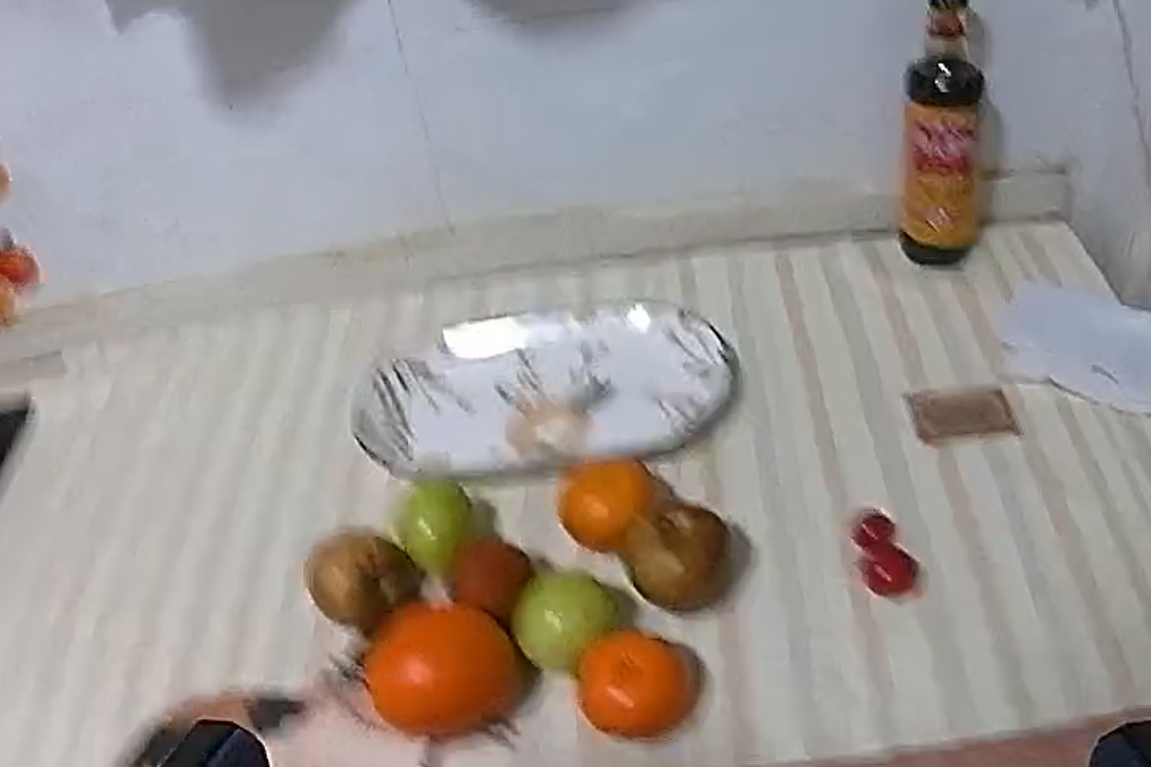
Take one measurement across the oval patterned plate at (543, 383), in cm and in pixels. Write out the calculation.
Actual size ≈ 28.9 cm
Opposite edges: (349, 423), (740, 364)
Size in pixels = √((740 − 349)² + (423 − 364)²) = 395 px
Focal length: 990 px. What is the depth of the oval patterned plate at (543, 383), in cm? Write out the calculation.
Distance = focal length × actual size ÷ size in pixels = 990 × 28.9 ÷ 395 = 72.4 cm
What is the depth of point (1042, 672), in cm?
53.9
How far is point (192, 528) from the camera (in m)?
0.68
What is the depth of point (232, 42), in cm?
66.6
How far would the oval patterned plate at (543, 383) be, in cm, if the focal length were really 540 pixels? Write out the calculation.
Distance = focal length × actual size ÷ size in pixels = 540 × 28.9 ÷ 395 = 39.5 cm
